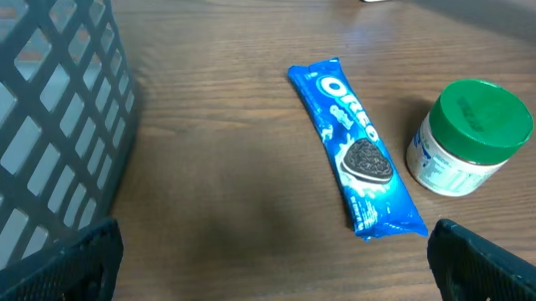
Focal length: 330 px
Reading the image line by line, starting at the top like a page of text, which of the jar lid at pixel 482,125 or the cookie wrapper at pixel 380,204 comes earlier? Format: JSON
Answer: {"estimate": "the jar lid"}
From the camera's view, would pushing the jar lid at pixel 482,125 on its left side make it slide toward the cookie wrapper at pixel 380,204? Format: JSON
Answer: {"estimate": "no"}
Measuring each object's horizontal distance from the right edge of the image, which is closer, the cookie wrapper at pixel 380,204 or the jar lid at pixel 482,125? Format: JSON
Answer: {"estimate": "the jar lid"}
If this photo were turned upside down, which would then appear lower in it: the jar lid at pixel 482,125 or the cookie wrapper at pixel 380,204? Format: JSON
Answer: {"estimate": "the jar lid"}
